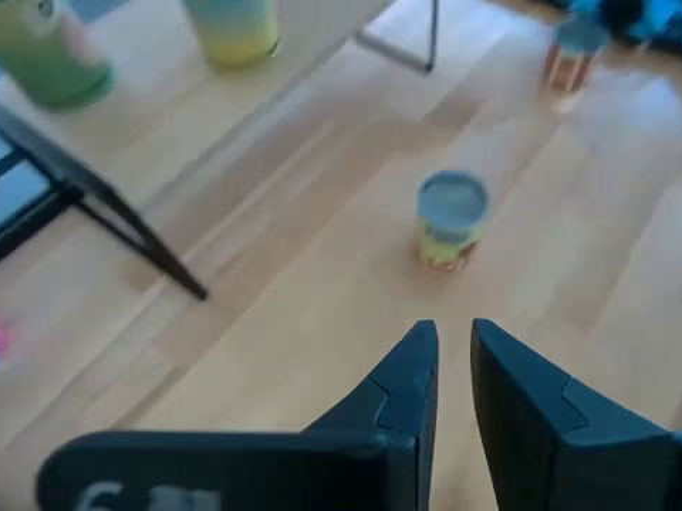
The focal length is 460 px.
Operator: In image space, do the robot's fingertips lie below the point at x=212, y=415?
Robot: No.
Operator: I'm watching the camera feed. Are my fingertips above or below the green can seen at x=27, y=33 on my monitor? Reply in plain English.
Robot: In the photo, the fingertips are below the green can seen at x=27, y=33.
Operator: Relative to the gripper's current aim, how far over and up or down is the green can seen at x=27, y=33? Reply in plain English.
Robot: Pointing the fingers straight at the green can seen at x=27, y=33 calls for a shift of 0.268 m left and 0.095 m up.
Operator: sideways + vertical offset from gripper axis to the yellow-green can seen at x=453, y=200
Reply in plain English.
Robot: The sideways and vertical offset from the gripper's axis to the yellow-green can seen at x=453, y=200 is 0.032 m right and 0.035 m down.
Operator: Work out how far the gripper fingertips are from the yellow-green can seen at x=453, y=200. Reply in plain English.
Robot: From the end effector fingertips to the yellow-green can seen at x=453, y=200 it is 0.313 m.
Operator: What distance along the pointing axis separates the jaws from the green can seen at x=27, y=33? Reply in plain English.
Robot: The approach depth from the fingertips to the green can seen at x=27, y=33 is about 0.246 m.
